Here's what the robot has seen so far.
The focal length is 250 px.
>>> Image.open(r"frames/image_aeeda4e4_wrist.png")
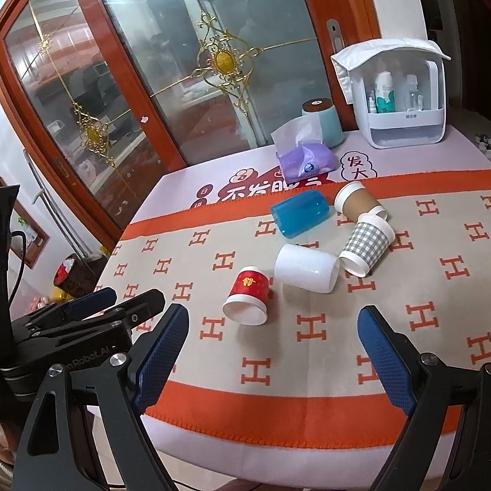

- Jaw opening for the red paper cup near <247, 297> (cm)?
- approx. 6.2 cm
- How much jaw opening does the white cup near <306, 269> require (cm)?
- approx. 6.8 cm
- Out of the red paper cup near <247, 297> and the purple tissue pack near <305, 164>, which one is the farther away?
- the purple tissue pack
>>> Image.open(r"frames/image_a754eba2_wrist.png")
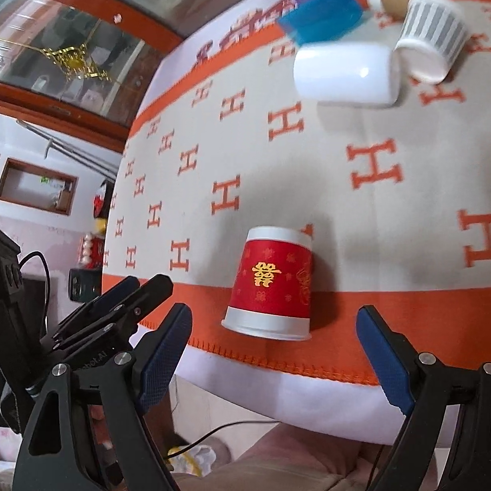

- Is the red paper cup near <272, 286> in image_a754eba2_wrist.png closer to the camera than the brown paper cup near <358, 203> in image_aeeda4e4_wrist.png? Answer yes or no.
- yes
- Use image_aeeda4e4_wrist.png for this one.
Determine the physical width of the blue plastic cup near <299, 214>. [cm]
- approx. 7.4 cm
